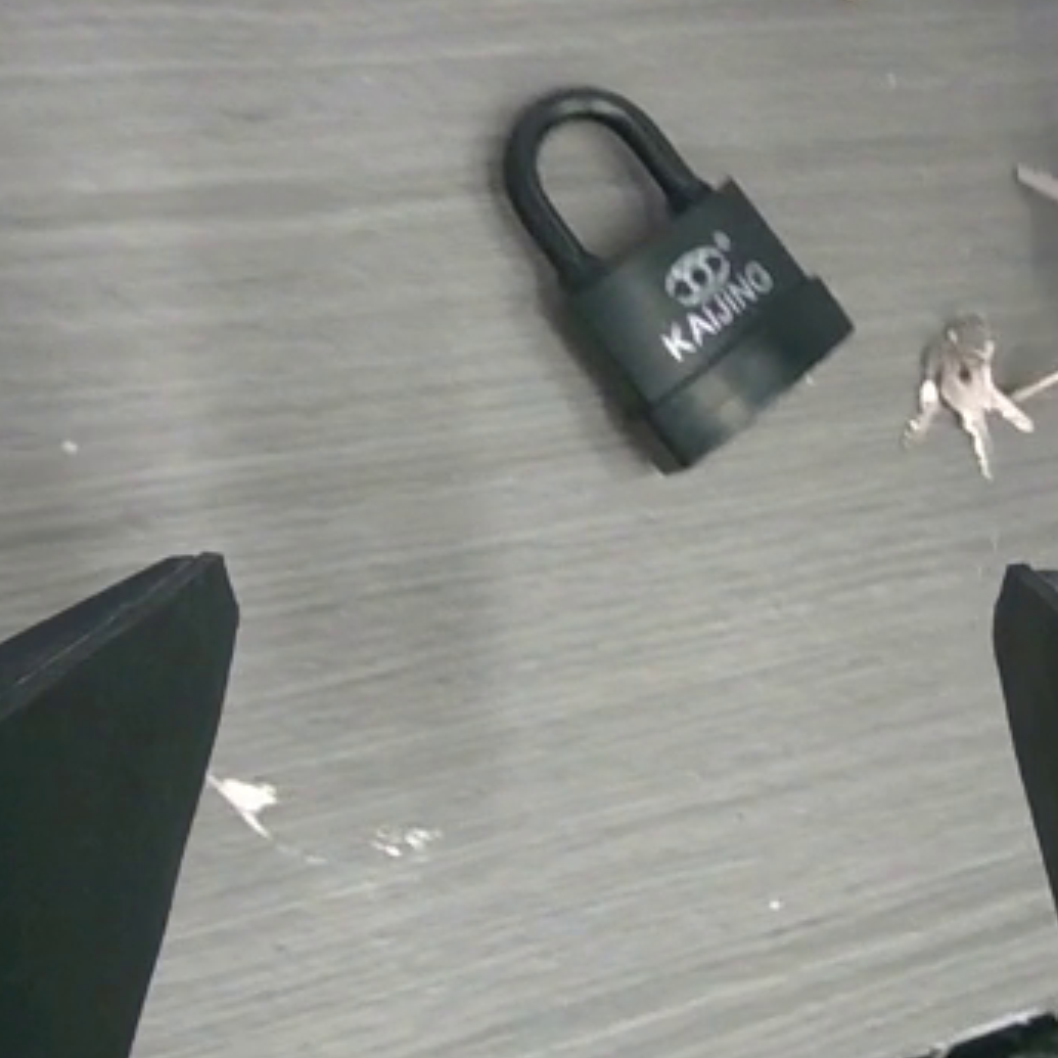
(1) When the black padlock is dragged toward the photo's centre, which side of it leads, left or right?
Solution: Left
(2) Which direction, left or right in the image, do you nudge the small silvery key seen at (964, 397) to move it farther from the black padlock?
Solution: Right
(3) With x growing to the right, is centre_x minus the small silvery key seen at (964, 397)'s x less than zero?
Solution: Yes
